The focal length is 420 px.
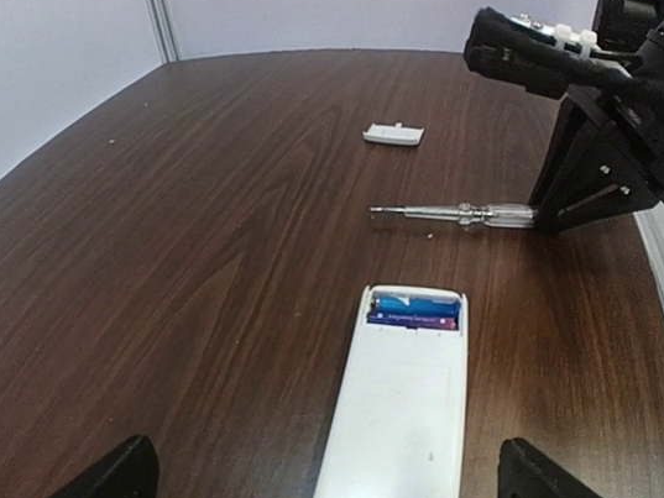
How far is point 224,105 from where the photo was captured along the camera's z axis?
18.84 inches

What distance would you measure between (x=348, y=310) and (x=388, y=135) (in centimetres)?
19.5

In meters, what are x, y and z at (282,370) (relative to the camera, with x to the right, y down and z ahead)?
(-0.024, 0.060, 0.198)

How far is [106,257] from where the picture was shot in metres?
0.279

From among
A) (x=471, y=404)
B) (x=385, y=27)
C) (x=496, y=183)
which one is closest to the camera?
(x=471, y=404)

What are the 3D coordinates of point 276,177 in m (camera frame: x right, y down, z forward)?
(-0.045, -0.058, 0.334)

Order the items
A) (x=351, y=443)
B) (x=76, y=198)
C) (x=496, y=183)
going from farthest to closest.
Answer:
(x=76, y=198) → (x=496, y=183) → (x=351, y=443)

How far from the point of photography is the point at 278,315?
22.5 centimetres

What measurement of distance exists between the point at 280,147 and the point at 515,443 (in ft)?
1.084

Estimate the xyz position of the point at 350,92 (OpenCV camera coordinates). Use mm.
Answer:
(22, -183, 463)

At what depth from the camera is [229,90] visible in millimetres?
518

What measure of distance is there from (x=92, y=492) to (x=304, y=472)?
0.111m

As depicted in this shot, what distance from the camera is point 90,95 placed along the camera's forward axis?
609 millimetres

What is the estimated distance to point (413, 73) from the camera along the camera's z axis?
0.497m

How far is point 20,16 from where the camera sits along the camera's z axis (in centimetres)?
43.2

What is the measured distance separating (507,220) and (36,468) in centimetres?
31.2

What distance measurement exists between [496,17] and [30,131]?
2.105ft

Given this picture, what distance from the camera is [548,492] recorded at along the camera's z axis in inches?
2.63

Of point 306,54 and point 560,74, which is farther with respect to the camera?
point 306,54

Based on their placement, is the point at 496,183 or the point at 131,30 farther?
the point at 131,30

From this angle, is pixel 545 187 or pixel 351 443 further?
pixel 545 187

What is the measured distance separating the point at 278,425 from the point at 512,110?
38.0 cm

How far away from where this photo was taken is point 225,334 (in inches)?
8.59
